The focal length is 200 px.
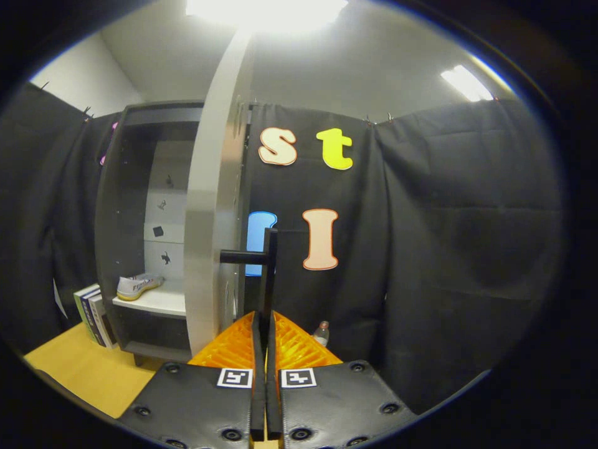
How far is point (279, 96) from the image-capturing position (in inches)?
42.22

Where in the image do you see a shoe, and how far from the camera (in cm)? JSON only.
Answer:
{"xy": [139, 285], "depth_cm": 42.2}

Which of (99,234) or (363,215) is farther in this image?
(363,215)

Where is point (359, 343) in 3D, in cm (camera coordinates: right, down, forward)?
(36.2, 72.7, 89.8)

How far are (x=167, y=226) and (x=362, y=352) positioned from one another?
119.5 cm

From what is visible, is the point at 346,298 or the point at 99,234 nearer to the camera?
the point at 99,234

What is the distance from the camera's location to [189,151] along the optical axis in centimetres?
67.9

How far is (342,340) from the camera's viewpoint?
3.055ft

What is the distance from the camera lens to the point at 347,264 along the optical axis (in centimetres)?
96.9

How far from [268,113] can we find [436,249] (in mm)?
1109

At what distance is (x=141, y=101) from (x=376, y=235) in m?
3.197

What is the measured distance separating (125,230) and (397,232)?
106.8 centimetres

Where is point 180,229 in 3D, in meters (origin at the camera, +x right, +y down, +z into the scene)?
(-0.432, 0.019, 0.663)

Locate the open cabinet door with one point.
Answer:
[215, 206]

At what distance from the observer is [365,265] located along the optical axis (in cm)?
95.1

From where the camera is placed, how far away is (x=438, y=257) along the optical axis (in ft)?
2.288

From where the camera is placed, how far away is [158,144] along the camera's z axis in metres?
0.628

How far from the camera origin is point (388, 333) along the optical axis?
740 mm

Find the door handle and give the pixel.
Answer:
[269,274]

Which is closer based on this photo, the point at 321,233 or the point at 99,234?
the point at 99,234
